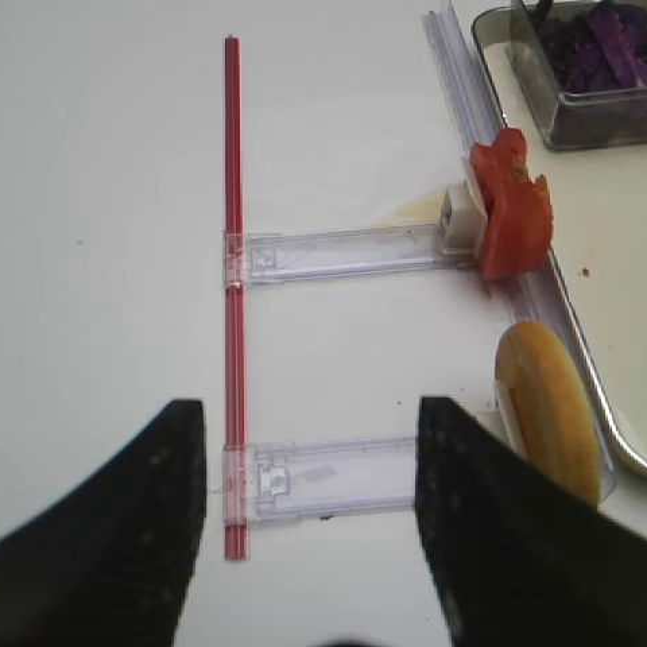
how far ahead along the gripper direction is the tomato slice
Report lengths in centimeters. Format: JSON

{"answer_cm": 23.3}

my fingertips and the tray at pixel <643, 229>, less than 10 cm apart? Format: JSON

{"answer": false}

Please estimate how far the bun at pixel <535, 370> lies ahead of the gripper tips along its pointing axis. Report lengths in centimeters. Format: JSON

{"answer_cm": 13.3}

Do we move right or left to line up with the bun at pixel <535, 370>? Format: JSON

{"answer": "right"}

